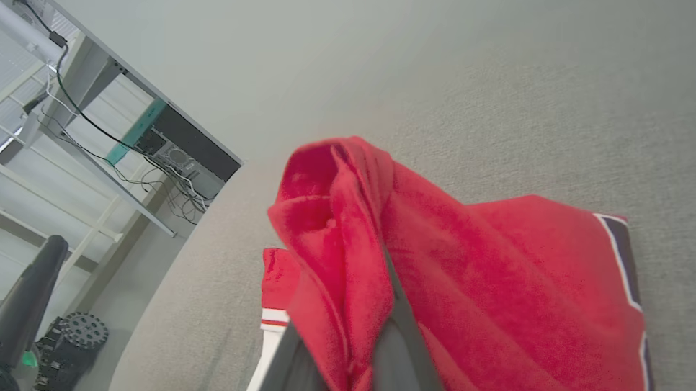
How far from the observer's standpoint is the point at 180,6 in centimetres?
75.9

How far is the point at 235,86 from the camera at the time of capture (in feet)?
2.905

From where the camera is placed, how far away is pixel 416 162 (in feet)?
1.007

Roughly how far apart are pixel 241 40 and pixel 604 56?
0.717 meters

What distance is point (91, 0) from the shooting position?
799 millimetres

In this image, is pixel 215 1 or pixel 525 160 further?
pixel 215 1

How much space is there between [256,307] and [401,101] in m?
0.271

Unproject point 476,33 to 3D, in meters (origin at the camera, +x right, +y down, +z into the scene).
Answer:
(0.226, -0.285, 0.637)

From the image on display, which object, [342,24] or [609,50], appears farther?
[342,24]

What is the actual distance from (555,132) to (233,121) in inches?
35.14

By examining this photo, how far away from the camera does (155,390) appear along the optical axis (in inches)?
15.06

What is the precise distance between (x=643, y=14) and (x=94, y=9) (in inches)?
40.05

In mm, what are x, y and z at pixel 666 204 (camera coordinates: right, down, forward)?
(148, 4, 160)

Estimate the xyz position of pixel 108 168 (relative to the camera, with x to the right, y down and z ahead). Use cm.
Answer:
(-103.1, -11.4, 152.3)

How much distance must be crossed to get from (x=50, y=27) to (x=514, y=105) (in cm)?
139.0

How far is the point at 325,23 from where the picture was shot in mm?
704

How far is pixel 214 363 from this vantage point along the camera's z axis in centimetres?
33.3

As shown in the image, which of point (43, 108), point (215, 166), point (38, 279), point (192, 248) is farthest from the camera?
point (215, 166)

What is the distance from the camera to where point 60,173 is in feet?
6.772

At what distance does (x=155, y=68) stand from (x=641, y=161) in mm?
1014

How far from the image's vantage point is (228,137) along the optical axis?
1042 millimetres

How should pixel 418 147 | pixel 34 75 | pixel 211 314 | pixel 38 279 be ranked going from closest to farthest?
pixel 38 279, pixel 418 147, pixel 211 314, pixel 34 75

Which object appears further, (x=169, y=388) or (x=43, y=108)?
(x=43, y=108)
